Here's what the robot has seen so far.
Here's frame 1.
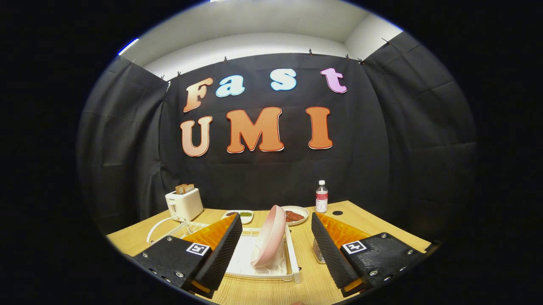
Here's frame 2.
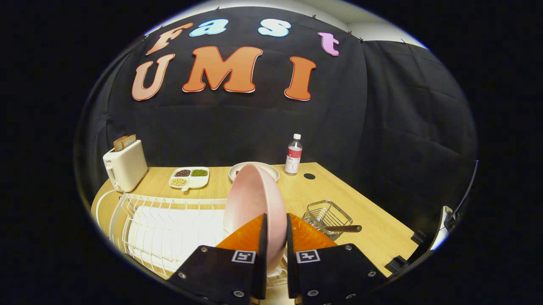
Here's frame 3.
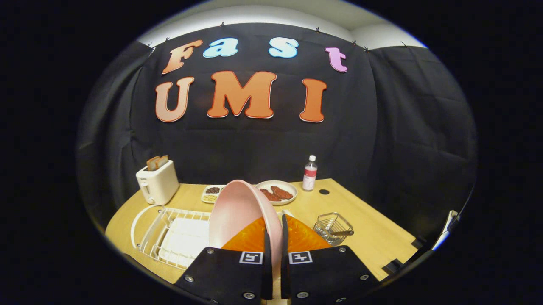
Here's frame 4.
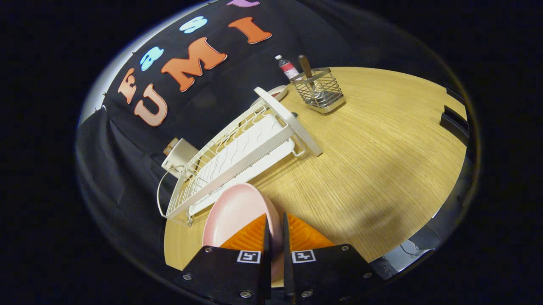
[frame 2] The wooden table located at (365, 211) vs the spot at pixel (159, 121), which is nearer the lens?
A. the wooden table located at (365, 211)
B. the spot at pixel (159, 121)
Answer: A
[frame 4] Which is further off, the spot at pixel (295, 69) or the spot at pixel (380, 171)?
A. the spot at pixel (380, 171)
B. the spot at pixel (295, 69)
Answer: B
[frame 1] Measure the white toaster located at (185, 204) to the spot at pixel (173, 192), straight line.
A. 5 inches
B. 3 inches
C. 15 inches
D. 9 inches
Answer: A
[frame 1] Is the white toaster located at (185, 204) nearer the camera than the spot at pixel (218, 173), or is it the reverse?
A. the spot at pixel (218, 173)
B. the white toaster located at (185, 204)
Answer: B
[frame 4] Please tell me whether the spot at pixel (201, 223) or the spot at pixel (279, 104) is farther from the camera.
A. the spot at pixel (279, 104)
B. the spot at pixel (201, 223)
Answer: B
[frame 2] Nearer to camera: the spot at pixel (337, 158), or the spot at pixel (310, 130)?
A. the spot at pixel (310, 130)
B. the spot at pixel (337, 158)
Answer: A
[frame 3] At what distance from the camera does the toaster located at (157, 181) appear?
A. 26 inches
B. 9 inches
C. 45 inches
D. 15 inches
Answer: D
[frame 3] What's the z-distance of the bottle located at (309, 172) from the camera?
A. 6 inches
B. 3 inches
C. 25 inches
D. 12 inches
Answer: C
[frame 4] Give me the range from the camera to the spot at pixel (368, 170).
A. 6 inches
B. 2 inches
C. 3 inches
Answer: A
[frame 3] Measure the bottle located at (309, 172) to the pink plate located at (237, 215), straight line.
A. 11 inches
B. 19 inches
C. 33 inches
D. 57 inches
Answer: B
